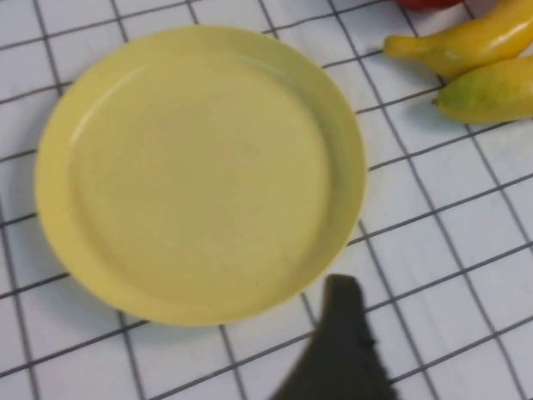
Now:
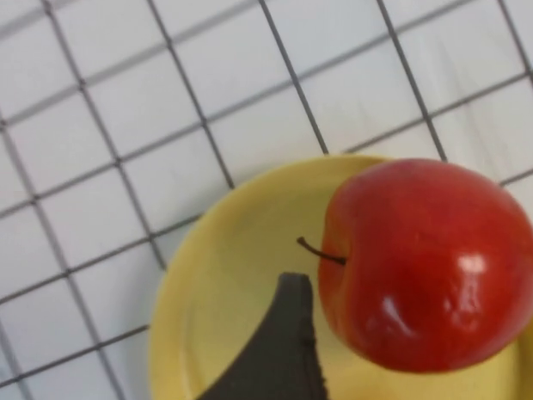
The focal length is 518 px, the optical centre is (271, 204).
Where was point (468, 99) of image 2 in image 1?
[300, 20]
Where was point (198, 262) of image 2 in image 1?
[103, 100]
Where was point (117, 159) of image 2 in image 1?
[47, 35]
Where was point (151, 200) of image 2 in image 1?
[70, 64]
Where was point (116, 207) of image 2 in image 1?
[40, 67]
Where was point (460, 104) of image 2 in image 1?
[295, 22]
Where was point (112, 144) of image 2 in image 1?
[45, 25]
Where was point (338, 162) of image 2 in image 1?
[215, 35]
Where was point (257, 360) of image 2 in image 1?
on the gripper
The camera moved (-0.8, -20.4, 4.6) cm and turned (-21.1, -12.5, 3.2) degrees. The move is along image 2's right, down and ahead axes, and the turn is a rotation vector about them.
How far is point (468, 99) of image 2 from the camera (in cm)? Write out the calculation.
Match in image 1: (300, 20)
Lens distortion: small
Without the rotation = (300, 20) rotated by (21.1, 12.5, -3.2) degrees = (420, -262)
Shift in y = -262 - 99 = -361 px
Pixels from centre = -262 - 204 = -466 px
Depth = (focal length × move down - pixels from centre × move ahead) / shift = (518 × (-20.4) - (-466) × 4.6) / (-361) = (-10567.2 - (-2143.6)) / (-361) = -8423.6 / (-361) = 23.3 cm
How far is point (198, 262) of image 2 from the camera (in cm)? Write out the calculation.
Match in image 1: (103, 100)
Lens distortion: small
Without the rotation = (103, 100) rotated by (21.1, 12.5, -3.2) degrees = (195, -106)
Shift in y = -106 - 262 = -368 px
Pixels from centre = -106 - 204 = -310 px
Depth = (focal length × move down - pixels from centre × move ahead) / shift = (518 × (-20.4) - (-310) × 4.6) / (-368) = (-10567.2 - (-1426)) / (-368) = -9141.2 / (-368) = 24.8 cm
